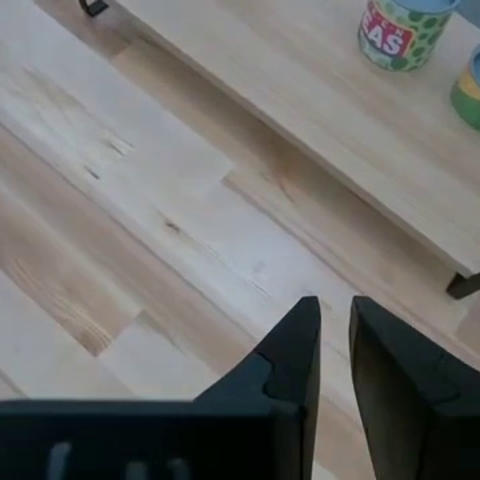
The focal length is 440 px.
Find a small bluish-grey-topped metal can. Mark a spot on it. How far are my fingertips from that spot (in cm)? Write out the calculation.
Where the fingertips would meet: at (334, 317), depth ≈ 10.9 cm
Small bluish-grey-topped metal can: at (403, 24), depth ≈ 31.8 cm
Forward = object depth − fingertip depth = 31.8 − 10.9 = 20.9 cm
Right of the fingertips ≈ 7.1 cm
Down from the fingertips ≈ -17.9 cm
Total distance = √(forward² + right² + down²) = √(20.9² + 7.1² + (-17.9)²) = 28.4 cm
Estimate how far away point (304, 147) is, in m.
0.33
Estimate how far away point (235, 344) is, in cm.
31.8
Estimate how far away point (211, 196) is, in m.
0.35
